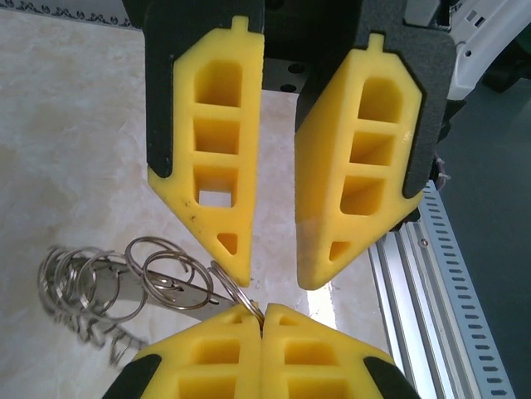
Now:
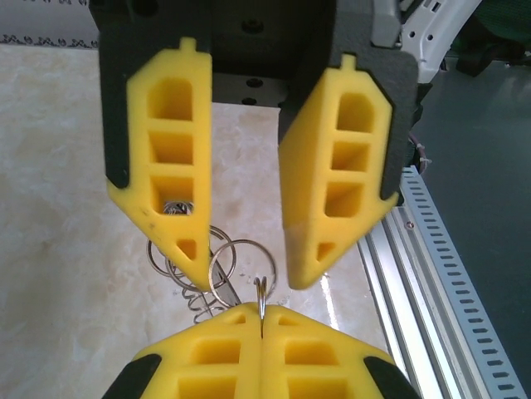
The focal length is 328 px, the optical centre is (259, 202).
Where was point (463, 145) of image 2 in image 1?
[483, 164]
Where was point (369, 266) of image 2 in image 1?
[380, 281]
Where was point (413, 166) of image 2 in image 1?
[431, 181]
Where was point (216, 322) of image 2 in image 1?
on the gripper
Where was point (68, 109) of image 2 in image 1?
[83, 87]
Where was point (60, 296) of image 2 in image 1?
[64, 284]
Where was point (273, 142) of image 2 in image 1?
[291, 142]
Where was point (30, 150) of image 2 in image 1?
[41, 128]
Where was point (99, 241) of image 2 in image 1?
[107, 230]
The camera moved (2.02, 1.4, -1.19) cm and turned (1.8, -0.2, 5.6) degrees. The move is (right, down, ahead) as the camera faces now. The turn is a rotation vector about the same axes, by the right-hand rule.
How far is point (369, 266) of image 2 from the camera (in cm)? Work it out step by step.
In image 1: (380, 281)
Lens distortion: small
With the camera's turn undone = (380, 281) rotated by (-1.8, 0.2, -5.6) degrees = (390, 280)
Parallax in x = 390 - 369 = 21 px
Pixels from centre = 390 - 259 = 131 px
Depth = (focal length * move right - pixels from centre * move ahead) / parallax = (328 * 2.02 - 131 * (-1.19)) / 21 = (662.56 - (-155.89)) / 21 = 818.45 / 21 = 39.0 cm
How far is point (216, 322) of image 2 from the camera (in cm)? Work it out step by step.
In image 1: it moves with the camera, so can't triangulate
Estimated depth ~ 7.8 cm
